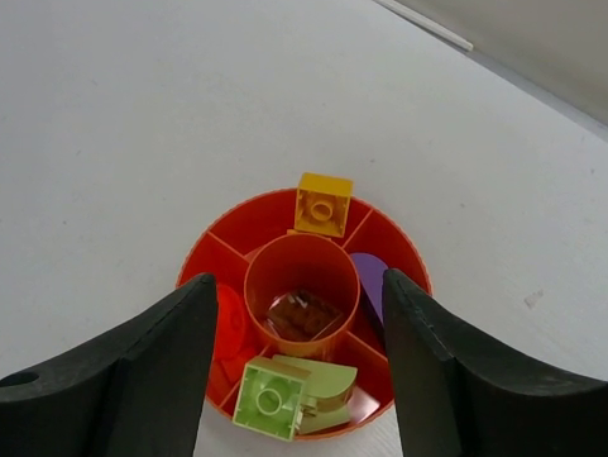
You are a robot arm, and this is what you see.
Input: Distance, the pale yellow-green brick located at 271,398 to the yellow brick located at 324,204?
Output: Approximately 115 millimeters
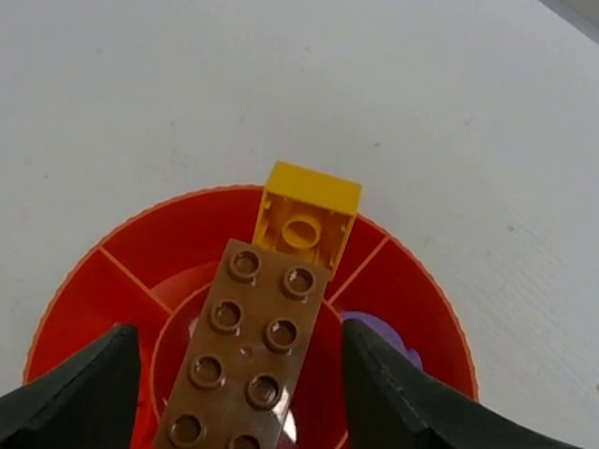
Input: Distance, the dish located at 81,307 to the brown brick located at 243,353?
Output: Approximately 81 millimeters
